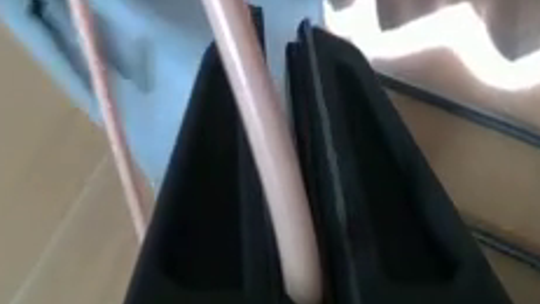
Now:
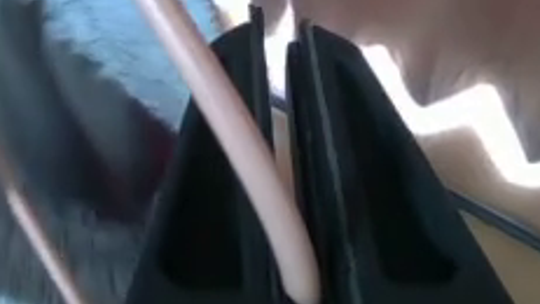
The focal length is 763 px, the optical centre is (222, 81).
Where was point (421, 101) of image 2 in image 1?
[509, 56]
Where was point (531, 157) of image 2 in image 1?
out of view
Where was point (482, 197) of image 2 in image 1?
out of view
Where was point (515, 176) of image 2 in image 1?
out of view
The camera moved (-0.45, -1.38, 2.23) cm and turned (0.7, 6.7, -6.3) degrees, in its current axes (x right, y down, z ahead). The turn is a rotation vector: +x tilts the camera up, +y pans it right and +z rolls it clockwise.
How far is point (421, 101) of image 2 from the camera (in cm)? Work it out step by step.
Match in image 1: (509, 56)
Lens distortion: small
With the camera's turn undone = (509, 56) rotated by (-0.7, -6.7, 6.3) degrees = (412, 92)
Disparity in x = 412 - 421 = -9 px, too small to triangulate
Depth by eye: about 111.8 cm
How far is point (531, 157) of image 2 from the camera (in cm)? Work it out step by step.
Match in image 1: out of view, so can't triangulate
Depth by eye: about 106.2 cm
